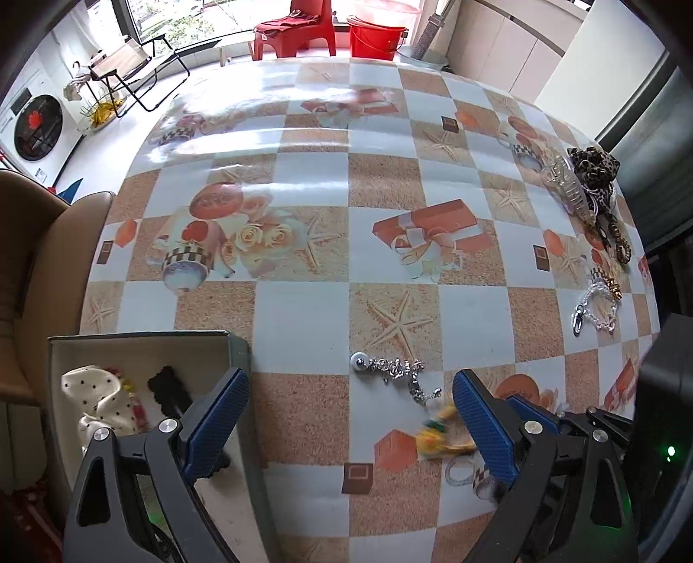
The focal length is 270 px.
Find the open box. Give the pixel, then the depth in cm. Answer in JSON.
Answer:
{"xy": [143, 338], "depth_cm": 13.9}

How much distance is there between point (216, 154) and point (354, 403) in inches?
10.10

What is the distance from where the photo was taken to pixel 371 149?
226 millimetres

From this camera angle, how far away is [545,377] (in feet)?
0.583

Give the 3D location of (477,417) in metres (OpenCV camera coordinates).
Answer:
(0.048, 0.046, 0.085)

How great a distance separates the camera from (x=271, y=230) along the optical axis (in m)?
0.196

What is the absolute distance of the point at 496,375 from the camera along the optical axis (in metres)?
0.176

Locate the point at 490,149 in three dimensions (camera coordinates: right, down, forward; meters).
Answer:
(0.163, -0.168, 0.243)

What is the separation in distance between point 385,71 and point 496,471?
0.411 meters

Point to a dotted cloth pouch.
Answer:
(100, 403)

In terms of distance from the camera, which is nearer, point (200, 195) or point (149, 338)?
point (149, 338)

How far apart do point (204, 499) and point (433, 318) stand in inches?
8.65

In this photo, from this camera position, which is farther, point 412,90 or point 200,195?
point 412,90

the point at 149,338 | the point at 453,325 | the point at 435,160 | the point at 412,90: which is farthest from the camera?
the point at 412,90

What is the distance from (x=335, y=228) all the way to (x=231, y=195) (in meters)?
0.098

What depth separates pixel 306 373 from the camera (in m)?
0.170

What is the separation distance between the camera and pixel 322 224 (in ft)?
0.658

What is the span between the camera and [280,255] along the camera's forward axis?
0.628 ft

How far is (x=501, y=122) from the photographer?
0.257 metres
